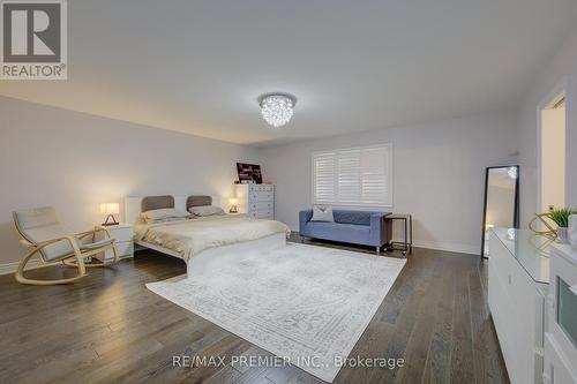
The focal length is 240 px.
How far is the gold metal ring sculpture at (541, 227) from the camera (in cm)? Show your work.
Edges: (528, 227), (558, 227)
Actual span: about 21.1 cm
Span in the image = 558 - 528 = 30 px
Depth = focal length * actual span / span in the image = 240 * 21.1 / 30 = 168.8 cm
